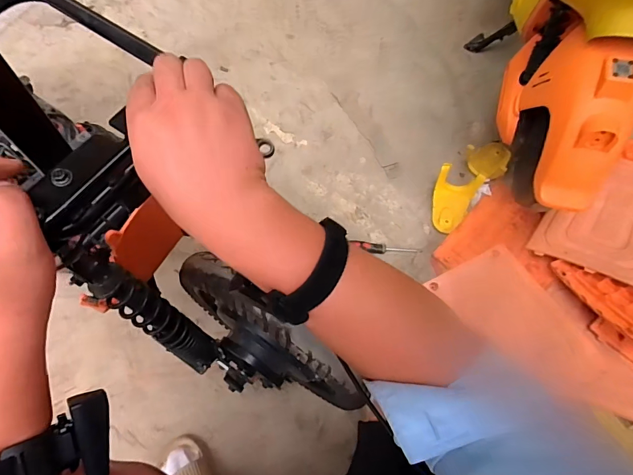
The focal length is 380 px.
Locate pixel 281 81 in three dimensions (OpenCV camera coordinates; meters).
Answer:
(-0.119, -0.521, 1.296)

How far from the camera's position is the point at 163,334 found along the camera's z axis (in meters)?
0.508

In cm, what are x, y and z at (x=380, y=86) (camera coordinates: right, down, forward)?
(21.9, -51.5, 134.0)

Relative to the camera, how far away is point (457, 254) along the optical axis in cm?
103.7

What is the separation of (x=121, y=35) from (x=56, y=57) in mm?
1301

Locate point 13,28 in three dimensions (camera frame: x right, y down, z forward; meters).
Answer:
(-1.149, -0.791, 1.449)

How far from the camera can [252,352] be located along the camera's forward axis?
24.05 inches

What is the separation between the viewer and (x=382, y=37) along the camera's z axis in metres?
1.442

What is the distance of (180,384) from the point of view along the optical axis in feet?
2.732

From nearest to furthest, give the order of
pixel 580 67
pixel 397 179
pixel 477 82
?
pixel 580 67
pixel 397 179
pixel 477 82

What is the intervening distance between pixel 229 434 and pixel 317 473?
203mm

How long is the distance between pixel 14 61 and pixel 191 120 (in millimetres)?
1533

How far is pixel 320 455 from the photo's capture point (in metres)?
0.802

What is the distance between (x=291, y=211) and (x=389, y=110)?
113.1 cm

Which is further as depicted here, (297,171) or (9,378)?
(297,171)

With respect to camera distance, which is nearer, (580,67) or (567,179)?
(580,67)

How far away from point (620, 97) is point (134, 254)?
2.912 feet

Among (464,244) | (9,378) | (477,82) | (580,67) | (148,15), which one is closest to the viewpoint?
(9,378)

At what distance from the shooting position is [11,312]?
0.867 feet

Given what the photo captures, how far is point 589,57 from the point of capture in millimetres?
753

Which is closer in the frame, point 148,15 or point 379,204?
point 379,204

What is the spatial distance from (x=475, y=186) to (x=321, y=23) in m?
0.883

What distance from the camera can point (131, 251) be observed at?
2.026 ft
